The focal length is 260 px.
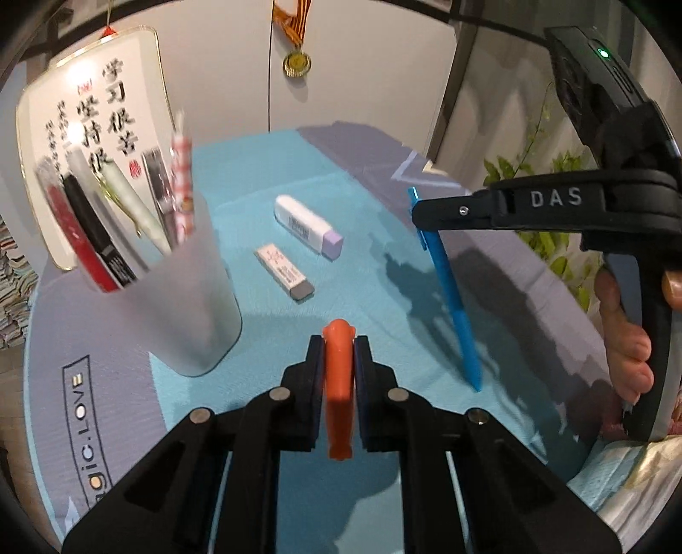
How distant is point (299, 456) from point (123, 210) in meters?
0.16

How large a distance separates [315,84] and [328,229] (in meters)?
0.50

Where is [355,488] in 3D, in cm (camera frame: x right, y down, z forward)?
(0.7, 11.5, 10.9)

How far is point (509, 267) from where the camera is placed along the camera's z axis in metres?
0.24

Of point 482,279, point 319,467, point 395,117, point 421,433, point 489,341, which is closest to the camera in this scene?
point 421,433

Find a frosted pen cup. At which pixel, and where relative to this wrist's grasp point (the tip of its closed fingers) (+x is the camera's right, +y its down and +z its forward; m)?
(192, 298), offset (-0.065, -0.026, -0.030)

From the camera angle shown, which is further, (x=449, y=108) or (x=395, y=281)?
(x=449, y=108)

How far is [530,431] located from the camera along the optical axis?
0.13 m

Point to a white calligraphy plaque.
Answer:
[85, 127]

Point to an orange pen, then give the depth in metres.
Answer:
(338,383), 0.107 metres

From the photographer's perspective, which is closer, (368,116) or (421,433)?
(421,433)

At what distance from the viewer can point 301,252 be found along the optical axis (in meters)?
0.21

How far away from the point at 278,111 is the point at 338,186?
0.39 meters

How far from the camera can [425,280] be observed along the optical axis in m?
0.21

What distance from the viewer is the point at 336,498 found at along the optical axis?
10.4cm

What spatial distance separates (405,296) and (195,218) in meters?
0.16

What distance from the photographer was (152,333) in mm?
92

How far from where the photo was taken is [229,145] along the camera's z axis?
13.36 inches

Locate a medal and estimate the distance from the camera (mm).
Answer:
(296, 64), 415 mm

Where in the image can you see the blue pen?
(451,298)

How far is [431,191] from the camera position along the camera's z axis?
0.31 meters

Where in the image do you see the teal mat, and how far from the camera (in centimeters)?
[362,204], 26.8 centimeters

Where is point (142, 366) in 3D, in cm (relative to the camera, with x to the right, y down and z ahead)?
(-13.8, 6.1, 13.4)
